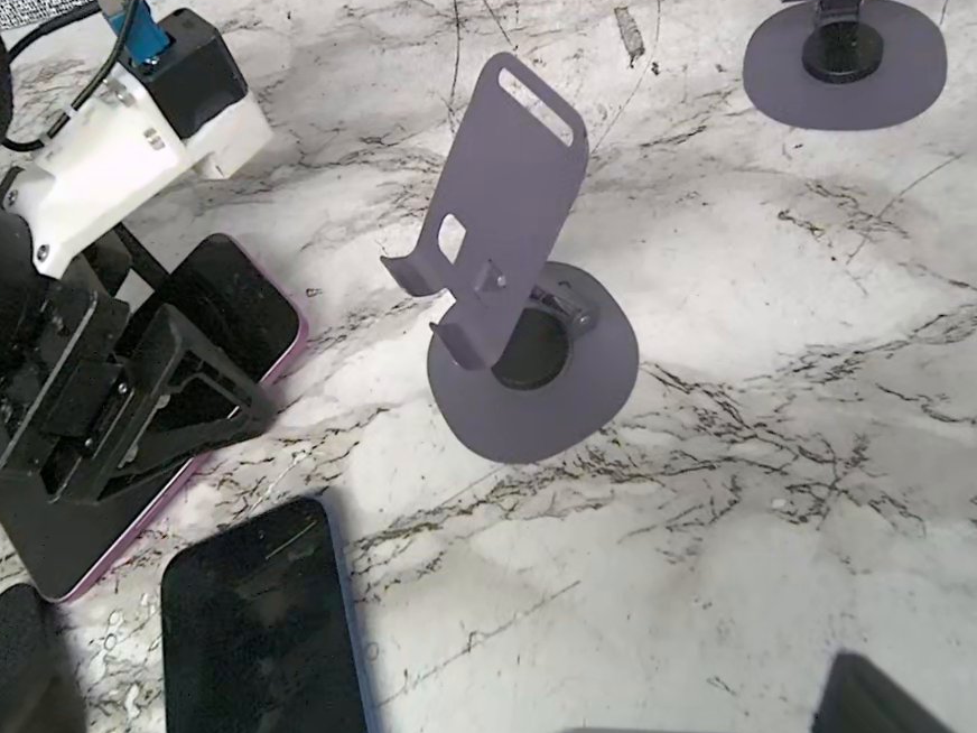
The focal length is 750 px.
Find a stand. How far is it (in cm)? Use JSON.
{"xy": [532, 364], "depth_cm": 30.0}
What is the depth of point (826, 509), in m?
0.25
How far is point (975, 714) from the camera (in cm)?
20.8
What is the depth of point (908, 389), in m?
0.26
